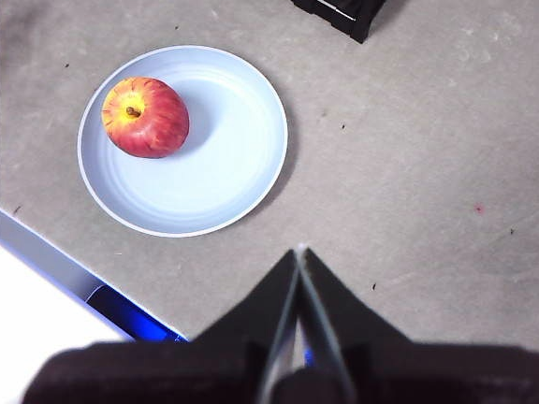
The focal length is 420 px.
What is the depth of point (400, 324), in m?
0.39
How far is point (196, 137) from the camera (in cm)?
42.9
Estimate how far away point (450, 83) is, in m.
0.46
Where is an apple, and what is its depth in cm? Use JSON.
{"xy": [144, 116], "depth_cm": 36.1}
